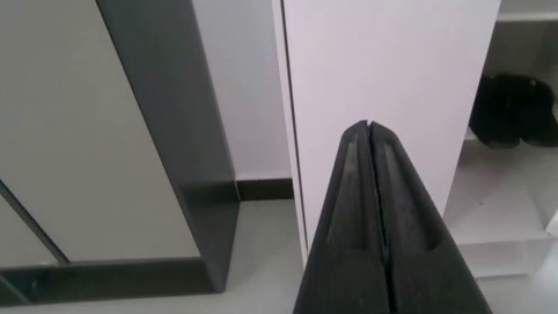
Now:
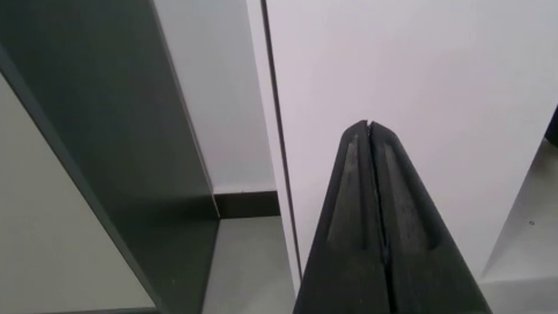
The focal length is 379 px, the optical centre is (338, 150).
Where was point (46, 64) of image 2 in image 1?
[151, 86]
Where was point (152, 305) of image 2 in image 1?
[198, 255]
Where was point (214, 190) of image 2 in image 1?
[236, 177]
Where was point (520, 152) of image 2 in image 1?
[453, 146]
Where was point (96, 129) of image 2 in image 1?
[172, 127]
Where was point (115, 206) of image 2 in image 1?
[180, 180]
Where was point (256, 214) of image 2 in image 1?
[269, 198]
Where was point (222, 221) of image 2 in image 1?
[242, 203]
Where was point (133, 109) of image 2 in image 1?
[189, 114]
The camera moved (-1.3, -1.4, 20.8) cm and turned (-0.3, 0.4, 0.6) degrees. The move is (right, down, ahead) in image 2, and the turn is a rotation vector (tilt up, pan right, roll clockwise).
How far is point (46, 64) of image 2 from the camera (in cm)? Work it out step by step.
Match in image 1: (151, 86)
Lens distortion: small
Without the rotation = (151, 86) rotated by (0.3, -0.4, -0.6) degrees = (147, 86)
Disparity in x = 147 - 46 = 101 px
Pixels from centre = 147 - 338 = -191 px
Depth = (focal length · move right - pixels from centre · move ahead) / disparity = (379 · (-1.3) - (-191) · 20.8) / 101 = (-492.7 - (-3972.8)) / 101 = 3480.1 / 101 = 34.5 cm
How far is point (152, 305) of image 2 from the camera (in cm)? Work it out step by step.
Match in image 1: (198, 255)
Lens distortion: small
Without the rotation = (198, 255) rotated by (0.3, -0.4, -0.6) degrees = (196, 255)
Disparity in y = 255 - 305 = -50 px
Pixels from centre = 255 - 150 = 105 px
Depth = (focal length · move down - pixels from centre · move ahead) / disparity = (379 · (-1.4) - 105 · 20.8) / (-50) = (-530.6 - 2184) / (-50) = -2714.6 / (-50) = 54.3 cm
